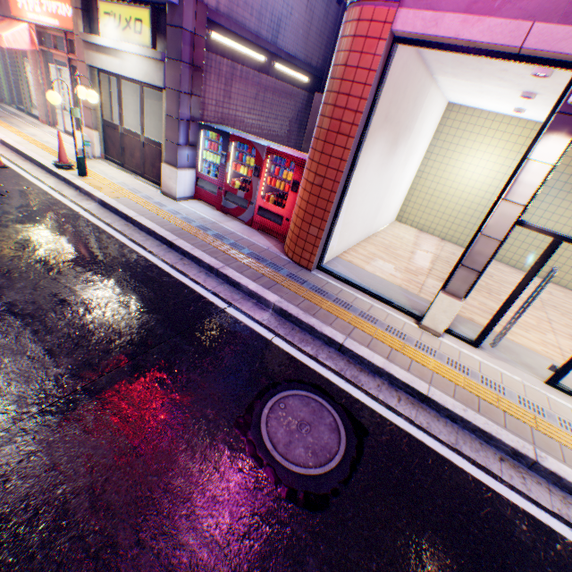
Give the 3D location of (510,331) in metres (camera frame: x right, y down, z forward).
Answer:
(5.00, 1.00, 6.37)

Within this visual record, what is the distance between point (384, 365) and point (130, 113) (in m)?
11.4

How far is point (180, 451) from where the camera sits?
289cm

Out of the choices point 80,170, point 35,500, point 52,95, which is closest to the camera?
point 35,500

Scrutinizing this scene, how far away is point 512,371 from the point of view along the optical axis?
16.6ft

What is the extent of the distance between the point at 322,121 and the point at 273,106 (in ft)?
18.0

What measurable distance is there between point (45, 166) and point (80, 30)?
3.91m

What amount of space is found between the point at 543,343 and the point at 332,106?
664 cm

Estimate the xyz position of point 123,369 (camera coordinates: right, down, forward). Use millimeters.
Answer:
(-1992, 1026, 3512)

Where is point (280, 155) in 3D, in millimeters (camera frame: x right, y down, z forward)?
(-134, -3000, 6598)

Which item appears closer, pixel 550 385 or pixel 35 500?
pixel 35 500

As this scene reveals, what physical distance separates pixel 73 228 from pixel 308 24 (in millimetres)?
9632

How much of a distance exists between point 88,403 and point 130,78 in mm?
8283

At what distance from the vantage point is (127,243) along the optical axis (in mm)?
5996

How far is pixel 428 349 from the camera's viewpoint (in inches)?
197

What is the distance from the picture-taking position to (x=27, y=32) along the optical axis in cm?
946

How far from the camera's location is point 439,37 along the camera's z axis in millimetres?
4031

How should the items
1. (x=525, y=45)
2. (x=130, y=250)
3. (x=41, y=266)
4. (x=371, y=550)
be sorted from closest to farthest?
(x=371, y=550), (x=525, y=45), (x=41, y=266), (x=130, y=250)

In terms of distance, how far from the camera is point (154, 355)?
380 cm

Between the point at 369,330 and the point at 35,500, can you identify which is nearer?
the point at 35,500

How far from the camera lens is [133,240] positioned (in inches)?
242

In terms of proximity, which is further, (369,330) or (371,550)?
(369,330)

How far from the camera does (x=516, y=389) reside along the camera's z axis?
4.67m
